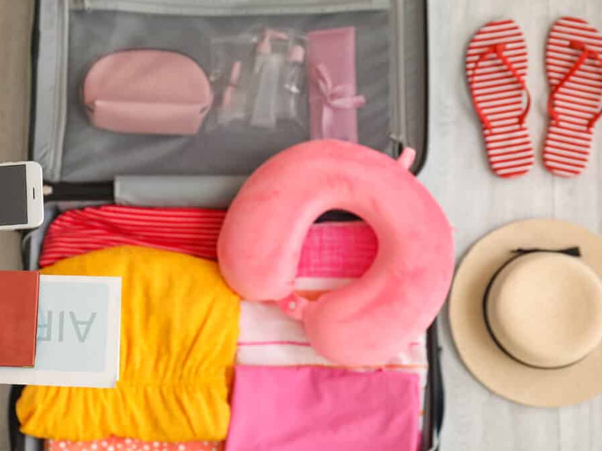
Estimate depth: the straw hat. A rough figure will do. 5 ft
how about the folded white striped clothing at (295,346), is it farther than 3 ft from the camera yes
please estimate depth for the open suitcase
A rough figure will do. 5 ft
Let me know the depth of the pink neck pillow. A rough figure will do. 4 ft
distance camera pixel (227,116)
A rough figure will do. 5 ft
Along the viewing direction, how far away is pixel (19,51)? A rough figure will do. 5 ft
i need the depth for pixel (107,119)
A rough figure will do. 5 ft
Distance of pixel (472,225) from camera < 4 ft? no
